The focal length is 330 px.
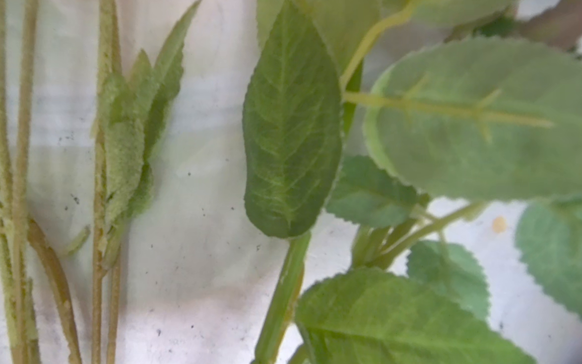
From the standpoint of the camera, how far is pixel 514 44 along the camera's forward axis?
0.08 metres

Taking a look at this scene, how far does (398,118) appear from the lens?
0.273ft

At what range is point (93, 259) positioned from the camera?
9.6 cm

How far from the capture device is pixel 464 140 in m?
0.08

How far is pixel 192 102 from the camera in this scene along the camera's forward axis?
0.364 feet

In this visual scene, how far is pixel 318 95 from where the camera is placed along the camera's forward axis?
0.09 metres

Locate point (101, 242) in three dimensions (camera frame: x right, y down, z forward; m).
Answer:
(-0.059, 0.017, 0.094)

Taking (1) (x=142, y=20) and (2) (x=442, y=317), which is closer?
(2) (x=442, y=317)

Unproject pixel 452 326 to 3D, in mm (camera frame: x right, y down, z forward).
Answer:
(35, 31, 81)

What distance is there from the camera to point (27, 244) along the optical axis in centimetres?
9.6

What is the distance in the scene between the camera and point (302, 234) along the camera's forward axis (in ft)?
0.30

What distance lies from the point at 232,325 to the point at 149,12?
0.341 feet

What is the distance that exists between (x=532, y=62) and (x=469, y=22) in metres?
0.01

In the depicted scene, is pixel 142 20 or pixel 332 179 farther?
pixel 142 20

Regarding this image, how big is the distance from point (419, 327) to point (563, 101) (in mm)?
51

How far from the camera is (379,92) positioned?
85 mm

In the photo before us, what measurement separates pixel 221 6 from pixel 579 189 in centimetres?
10.2

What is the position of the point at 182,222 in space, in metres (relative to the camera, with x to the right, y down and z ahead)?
(-0.038, 0.013, 0.111)

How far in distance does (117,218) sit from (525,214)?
10.4 cm

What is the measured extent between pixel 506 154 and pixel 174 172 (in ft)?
0.29
